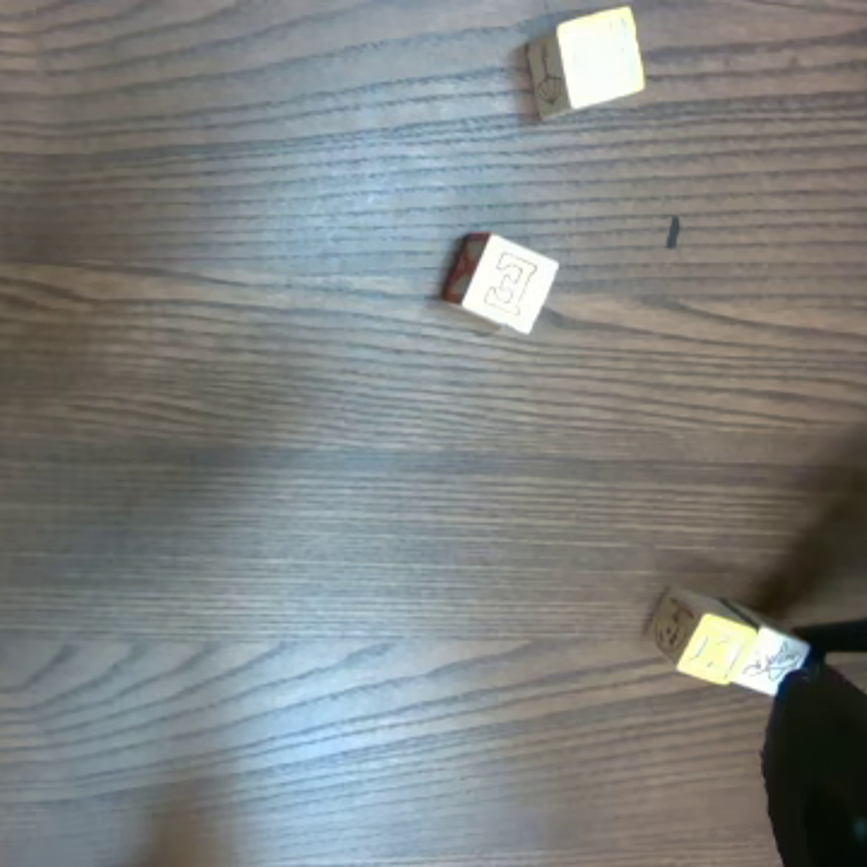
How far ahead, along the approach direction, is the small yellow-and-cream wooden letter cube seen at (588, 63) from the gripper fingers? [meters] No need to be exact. 0.24 m
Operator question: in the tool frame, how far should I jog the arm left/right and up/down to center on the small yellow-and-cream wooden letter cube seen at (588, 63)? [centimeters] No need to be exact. 9 cm to the right, then 7 cm up
